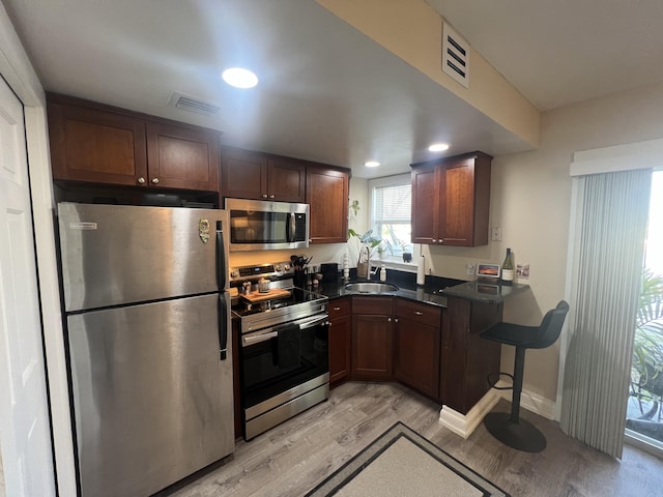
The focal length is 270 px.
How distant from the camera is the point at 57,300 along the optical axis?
1326 mm

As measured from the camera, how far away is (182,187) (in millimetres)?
1755

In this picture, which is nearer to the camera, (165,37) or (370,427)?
(165,37)

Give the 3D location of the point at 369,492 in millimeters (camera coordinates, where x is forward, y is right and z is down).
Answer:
(1650, 228, 1471)

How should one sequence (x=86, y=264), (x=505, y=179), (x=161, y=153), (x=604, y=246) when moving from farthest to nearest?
(x=505, y=179) → (x=604, y=246) → (x=161, y=153) → (x=86, y=264)

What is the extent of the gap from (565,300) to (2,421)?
10.3ft

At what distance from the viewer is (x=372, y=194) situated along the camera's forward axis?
367 cm

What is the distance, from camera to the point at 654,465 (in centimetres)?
182

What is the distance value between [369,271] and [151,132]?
2.56 meters

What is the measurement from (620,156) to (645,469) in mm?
2075

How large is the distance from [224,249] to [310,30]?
50.4 inches

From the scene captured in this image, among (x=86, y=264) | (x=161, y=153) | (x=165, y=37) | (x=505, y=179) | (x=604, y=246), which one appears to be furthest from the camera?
(x=505, y=179)

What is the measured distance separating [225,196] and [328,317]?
1.37 m

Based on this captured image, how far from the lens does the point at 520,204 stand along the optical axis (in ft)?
7.93

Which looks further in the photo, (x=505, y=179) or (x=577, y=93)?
(x=505, y=179)

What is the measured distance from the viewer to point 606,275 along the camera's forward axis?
1963 mm

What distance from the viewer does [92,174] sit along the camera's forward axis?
1.47 metres

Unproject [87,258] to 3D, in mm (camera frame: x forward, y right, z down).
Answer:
(1361, -1214, 49)

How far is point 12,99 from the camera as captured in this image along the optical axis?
3.62 feet

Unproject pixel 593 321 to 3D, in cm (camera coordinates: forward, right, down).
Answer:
(204, 195, 54)

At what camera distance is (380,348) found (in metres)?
2.70

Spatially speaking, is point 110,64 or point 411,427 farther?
point 411,427

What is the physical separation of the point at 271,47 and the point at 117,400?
6.16ft
